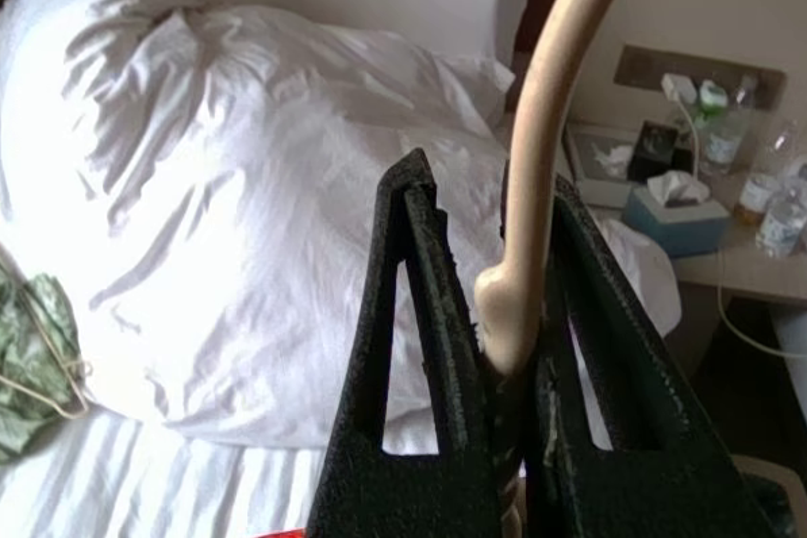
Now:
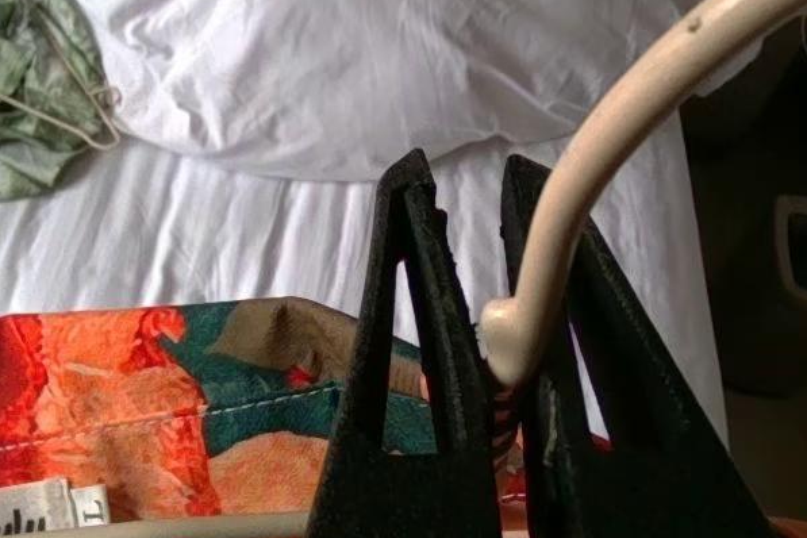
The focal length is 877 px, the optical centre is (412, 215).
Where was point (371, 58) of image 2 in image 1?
[319, 336]
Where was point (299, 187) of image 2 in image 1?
[252, 453]
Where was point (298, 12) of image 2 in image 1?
[256, 296]
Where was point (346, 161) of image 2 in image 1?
[297, 429]
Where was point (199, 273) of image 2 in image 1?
out of view
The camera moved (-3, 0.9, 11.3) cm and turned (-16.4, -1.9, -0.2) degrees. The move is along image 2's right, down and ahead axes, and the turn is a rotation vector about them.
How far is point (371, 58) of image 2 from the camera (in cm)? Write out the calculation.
Same point in image 1: (319, 336)
Lens distortion: small
With the camera's turn undone = (319, 336) rotated by (16.4, 1.9, 0.2) degrees = (348, 83)
Shift in y = 83 - 58 = 25 px
Pixels from centre = 83 - 215 = -132 px
Depth = (focal length × move down - pixels from centre × move ahead) / shift = (877 × 0.9 - (-132) × 11.3) / 25 = (789.3 - (-1491.6)) / 25 = 2280.9 / 25 = 91.2 cm
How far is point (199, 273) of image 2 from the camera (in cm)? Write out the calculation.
Same point in image 1: out of view, so can't triangulate
Estimated depth ≈ 89.4 cm
